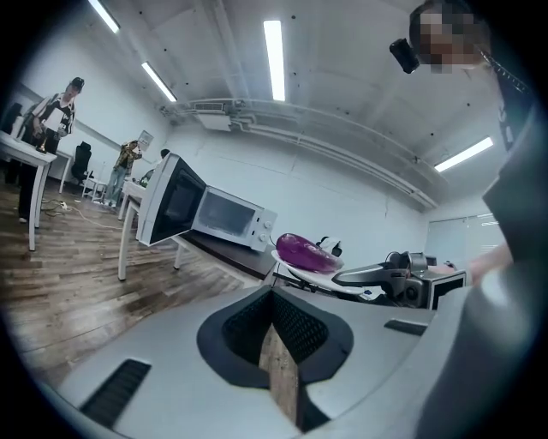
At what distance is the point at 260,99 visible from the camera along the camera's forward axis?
6.143ft

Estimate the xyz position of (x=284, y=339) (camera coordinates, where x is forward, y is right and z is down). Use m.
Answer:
(0.077, 0.007, 0.089)

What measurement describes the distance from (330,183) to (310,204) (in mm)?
701

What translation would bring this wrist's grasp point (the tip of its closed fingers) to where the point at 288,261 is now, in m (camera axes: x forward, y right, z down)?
(0.082, 0.014, 0.010)

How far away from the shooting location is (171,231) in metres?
0.364

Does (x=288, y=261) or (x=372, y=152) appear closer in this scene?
(x=288, y=261)

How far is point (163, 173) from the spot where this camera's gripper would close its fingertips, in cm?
34.8

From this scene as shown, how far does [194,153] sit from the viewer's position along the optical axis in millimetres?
3065

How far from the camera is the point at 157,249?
1486 millimetres

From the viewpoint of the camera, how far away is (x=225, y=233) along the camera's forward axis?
0.658 m

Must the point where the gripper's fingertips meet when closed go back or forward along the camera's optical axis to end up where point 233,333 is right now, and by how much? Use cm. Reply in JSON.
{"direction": "back", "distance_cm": 5.3}

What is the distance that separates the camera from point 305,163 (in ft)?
9.145

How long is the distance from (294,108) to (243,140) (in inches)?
57.44

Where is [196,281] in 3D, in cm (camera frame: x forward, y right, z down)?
(128.6, -90.9, 71.8)

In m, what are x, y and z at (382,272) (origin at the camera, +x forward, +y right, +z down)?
(0.153, 0.160, 0.078)

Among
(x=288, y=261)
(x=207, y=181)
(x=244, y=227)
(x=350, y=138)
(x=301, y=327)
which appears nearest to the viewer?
(x=301, y=327)

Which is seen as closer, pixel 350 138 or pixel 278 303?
pixel 278 303

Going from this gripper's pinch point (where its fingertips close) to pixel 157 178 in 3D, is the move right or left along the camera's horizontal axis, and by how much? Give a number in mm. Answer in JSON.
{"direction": "left", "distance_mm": 290}

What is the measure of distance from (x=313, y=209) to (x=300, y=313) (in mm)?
2724

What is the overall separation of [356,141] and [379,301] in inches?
131.20

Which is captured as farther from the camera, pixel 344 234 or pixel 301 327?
pixel 344 234

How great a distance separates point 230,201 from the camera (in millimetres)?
662

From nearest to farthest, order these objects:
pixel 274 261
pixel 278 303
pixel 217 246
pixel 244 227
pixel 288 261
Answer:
pixel 278 303 → pixel 288 261 → pixel 217 246 → pixel 274 261 → pixel 244 227

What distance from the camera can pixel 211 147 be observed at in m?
3.042

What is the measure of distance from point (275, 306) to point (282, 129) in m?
2.940

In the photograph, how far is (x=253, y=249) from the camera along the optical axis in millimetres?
733

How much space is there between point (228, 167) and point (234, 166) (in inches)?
6.18
